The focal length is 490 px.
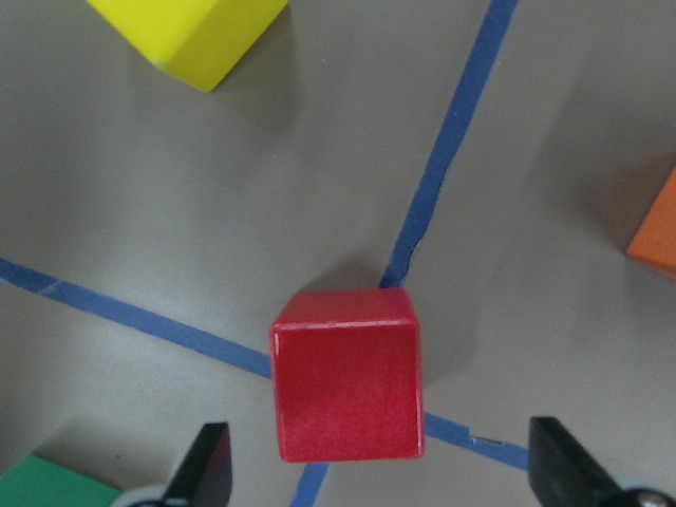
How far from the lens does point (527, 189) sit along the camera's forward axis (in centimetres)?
19.6

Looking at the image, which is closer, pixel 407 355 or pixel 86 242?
pixel 407 355

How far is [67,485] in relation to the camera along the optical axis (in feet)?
0.712

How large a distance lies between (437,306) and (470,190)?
50mm

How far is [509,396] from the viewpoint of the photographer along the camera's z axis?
0.209 m

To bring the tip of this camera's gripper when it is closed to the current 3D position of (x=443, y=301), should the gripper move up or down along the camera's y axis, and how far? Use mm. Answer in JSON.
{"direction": "up", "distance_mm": 38}

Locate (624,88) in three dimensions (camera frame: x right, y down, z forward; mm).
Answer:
(110, -64, 188)

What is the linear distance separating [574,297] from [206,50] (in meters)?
0.169

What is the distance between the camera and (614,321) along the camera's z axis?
20.2cm

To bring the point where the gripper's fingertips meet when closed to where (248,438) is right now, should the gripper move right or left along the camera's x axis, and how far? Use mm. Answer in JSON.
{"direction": "left", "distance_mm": 53}

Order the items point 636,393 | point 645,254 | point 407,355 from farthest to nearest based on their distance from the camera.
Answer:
point 636,393
point 645,254
point 407,355

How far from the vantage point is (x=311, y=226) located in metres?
0.203

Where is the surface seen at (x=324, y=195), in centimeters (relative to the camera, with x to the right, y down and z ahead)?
(-0.6, -2.4, 20.1)

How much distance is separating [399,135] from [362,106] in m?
0.019

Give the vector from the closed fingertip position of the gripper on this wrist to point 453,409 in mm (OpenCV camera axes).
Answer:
(37, 9, 51)

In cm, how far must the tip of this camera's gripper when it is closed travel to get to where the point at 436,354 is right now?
5.8

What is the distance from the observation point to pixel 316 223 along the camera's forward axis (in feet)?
0.667

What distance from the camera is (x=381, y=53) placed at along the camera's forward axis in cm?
19.2

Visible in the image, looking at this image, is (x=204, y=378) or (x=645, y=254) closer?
(x=645, y=254)

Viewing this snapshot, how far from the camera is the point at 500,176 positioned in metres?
0.196

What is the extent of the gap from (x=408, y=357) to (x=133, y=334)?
126mm

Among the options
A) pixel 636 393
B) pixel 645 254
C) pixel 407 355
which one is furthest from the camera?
pixel 636 393

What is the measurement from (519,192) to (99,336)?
189 millimetres

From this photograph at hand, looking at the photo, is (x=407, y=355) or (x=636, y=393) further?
(x=636, y=393)

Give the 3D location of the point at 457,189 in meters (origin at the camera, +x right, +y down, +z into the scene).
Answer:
(0.047, -0.026, 0.198)

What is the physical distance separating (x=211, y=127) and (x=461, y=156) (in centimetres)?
10.1

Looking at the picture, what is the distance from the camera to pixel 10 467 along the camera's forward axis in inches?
8.99
